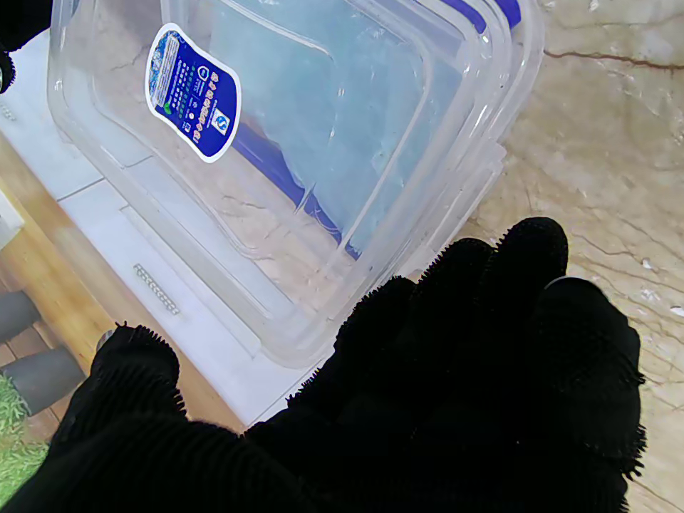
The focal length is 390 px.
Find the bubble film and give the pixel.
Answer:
(343, 121)

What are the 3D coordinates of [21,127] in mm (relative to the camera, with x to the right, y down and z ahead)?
(-414, -166, 494)

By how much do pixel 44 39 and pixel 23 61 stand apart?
0.192ft

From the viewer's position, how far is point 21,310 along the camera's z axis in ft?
1.201

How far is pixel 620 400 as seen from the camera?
81 mm

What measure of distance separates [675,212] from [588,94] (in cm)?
6.2

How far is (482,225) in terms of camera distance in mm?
231

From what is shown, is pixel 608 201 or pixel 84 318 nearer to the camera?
pixel 608 201

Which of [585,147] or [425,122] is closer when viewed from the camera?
[585,147]

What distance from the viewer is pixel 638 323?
196mm

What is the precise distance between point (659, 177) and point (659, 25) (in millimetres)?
57

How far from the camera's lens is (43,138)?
0.494 m

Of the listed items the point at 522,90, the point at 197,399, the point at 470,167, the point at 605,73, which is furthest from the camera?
the point at 197,399

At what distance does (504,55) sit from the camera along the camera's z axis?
17.8 centimetres

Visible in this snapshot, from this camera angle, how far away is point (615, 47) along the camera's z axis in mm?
156

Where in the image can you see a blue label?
(192, 93)

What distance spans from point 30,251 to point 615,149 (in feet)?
1.687

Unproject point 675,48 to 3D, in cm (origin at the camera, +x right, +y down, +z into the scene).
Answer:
(12.1, -7.5, 14.4)

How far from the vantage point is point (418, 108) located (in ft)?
0.716
